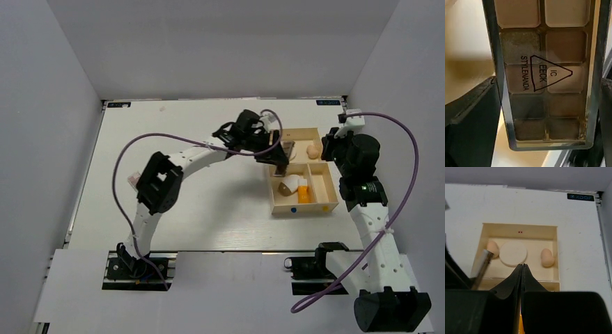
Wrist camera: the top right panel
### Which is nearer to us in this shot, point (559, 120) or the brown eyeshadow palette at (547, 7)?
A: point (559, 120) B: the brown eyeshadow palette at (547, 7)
B

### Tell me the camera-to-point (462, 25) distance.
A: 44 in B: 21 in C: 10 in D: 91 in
C

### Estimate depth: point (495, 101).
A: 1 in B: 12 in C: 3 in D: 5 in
D

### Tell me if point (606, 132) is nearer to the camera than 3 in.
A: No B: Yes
A

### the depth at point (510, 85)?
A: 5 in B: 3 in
A

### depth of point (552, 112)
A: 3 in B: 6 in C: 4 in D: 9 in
B

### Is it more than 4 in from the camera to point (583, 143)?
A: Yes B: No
A

